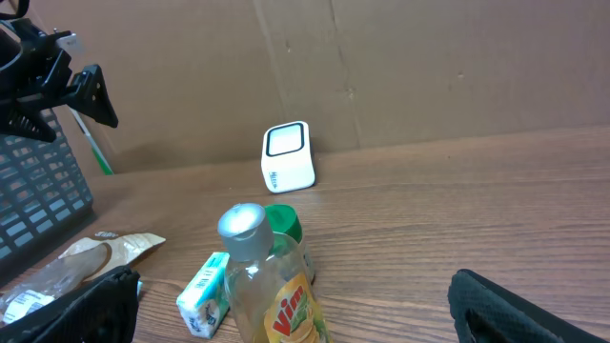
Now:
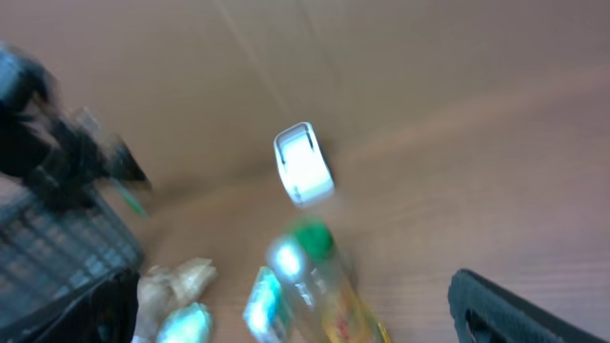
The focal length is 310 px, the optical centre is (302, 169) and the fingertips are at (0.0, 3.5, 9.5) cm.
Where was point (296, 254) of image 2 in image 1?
[253, 214]
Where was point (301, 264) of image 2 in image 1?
[256, 225]
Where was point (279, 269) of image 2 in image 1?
[228, 228]
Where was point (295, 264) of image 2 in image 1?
[249, 223]
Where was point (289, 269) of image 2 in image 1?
[239, 227]
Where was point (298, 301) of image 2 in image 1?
[242, 279]
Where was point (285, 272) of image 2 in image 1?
[233, 230]
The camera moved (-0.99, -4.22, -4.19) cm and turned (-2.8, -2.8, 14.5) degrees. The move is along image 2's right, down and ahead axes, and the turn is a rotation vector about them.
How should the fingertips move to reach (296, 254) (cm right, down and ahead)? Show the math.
Match in image 1: (253, 214)
Lens distortion: small
With the camera's turn undone = (253, 214) rotated by (2.8, 2.8, -14.5) degrees = (279, 207)
Disparity in y = 207 - 254 = -47 px
Pixels from centre = 207 - 169 = 38 px
Depth = (focal length · move down - pixels from centre · move ahead) / disparity = (310 · (-4.22) - 38 · (-4.19)) / (-47) = (-1308.2 - (-159.22)) / (-47) = -1148.98 / (-47) = 24.4 cm
Right of the camera = (x - centre x) · depth / focal length = (296 - 302) · 24.4 / 310 = -0.5 cm
Down from the camera = (y - centre y) · depth / focal length = (254 - 169) · 24.4 / 310 = 6.7 cm
Offset = (right, down, depth) - fingertips = (-0.5, 6.7, 24.4) - (0.0, 3.5, 9.5) = (-0.5, 3.2, 14.9) cm
Between the fingers? no
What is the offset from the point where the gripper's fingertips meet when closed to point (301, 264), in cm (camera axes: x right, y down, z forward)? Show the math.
Match in image 1: (256, 225)
Lens distortion: small
With the camera's turn undone = (256, 225) rotated by (2.8, 2.8, -14.5) degrees = (285, 217)
Disparity in y = 217 - 264 = -47 px
Pixels from centre = 217 - 169 = 48 px
Depth = (focal length · move down - pixels from centre · move ahead) / disparity = (310 · (-4.22) - 48 · (-4.19)) / (-47) = (-1308.2 - (-201.12)) / (-47) = -1107.08 / (-47) = 23.6 cm
Right of the camera = (x - centre x) · depth / focal length = (301 - 302) · 23.6 / 310 = -0.1 cm
Down from the camera = (y - centre y) · depth / focal length = (264 - 169) · 23.6 / 310 = 7.2 cm
Offset = (right, down, depth) - fingertips = (-0.1, 7.2, 23.6) - (0.0, 3.5, 9.5) = (-0.1, 3.7, 14.1) cm
Between the fingers? no
